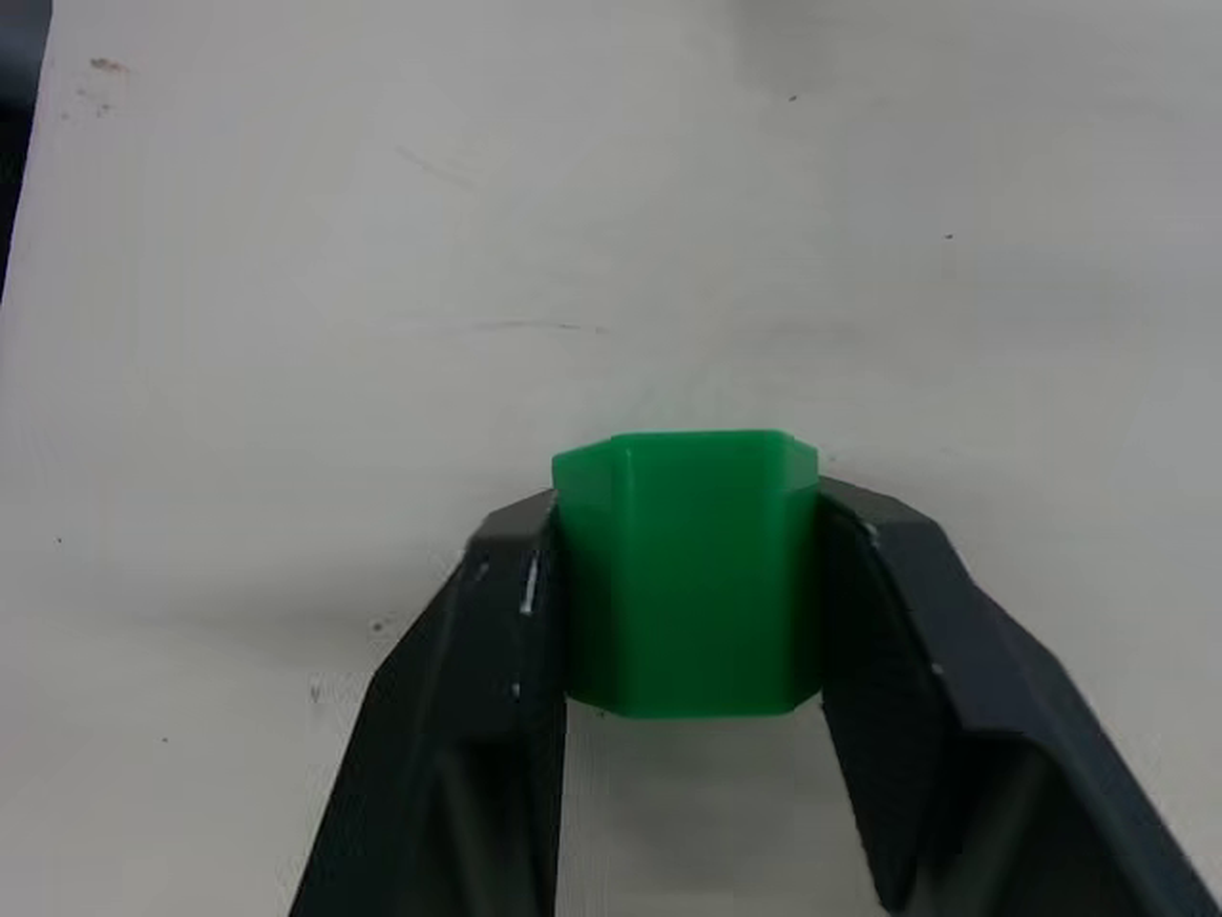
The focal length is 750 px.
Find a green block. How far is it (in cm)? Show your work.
Position in the image: (690, 526)
Edge pixels: (685, 434), (687, 715)
Size in pixels = √((687 − 685)² + (715 − 434)²) = 281 px
Physical size ≈ 2.9 cm
Distance from the camera = focal length × physical size ÷ size in pixels = 750 × 2.9 ÷ 281 = 7.7 cm
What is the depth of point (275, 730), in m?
0.098
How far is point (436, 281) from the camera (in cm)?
10.8
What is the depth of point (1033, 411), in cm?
10.5
